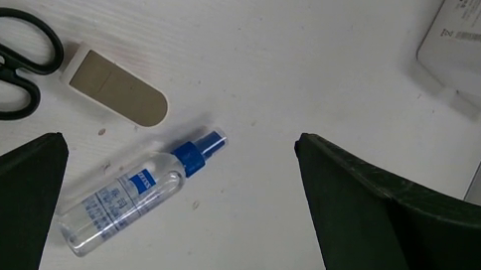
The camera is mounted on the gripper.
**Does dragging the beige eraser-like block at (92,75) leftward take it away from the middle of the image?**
Yes

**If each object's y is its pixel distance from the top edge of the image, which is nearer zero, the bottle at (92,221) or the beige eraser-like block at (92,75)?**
The beige eraser-like block

